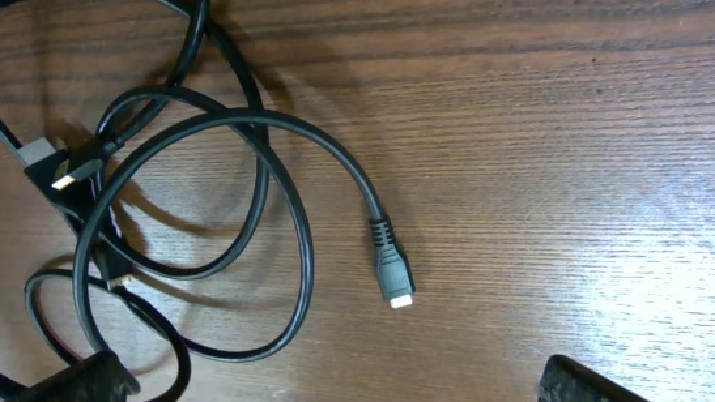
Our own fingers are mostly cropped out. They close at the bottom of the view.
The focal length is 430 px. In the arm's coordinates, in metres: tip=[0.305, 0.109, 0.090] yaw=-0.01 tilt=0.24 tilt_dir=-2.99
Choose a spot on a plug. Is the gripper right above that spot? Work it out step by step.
Plug: at (394, 274)
Going straight down, the gripper lands at: (385, 212)
Gap right in the image: about 0.005 m
Gap up in the image: about -0.027 m
Image right, in the arm's axes = (cos(yaw), sin(yaw)) = (cos(-0.01), sin(-0.01)) = (1.000, -0.010)
Image up, in the arm's axes = (-sin(yaw), cos(yaw)) = (0.010, 1.000)
Move = gap right * image right + gap up * image up = 0.005 * (1.000, -0.010) + (-0.027) * (0.010, 1.000) = (0.005, -0.027) m
Goal = tip + move = (0.305, 0.109) + (0.005, -0.027) = (0.310, 0.082) m
Length of the move = sqrt(0.005^2 + (-0.027)^2) = 0.027 m
Lined up (within 0.02 m)? 0.027 >= 0.02, so no
